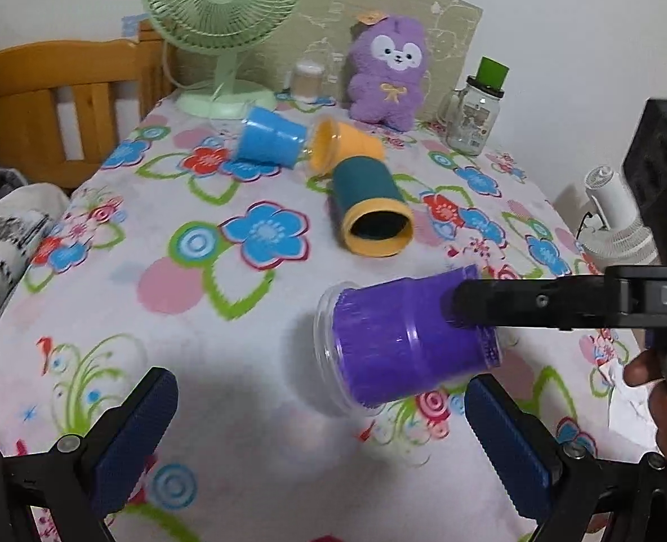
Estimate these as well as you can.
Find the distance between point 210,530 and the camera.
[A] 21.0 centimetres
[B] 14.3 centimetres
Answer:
B
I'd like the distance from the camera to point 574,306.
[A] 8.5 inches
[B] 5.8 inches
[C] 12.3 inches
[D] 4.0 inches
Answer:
D
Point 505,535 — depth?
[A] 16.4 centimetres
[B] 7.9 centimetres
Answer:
A
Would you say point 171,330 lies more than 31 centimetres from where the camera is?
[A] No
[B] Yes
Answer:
A
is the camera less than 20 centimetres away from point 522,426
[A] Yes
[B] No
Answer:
A
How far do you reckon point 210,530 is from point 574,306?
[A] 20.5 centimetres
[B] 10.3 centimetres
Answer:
A
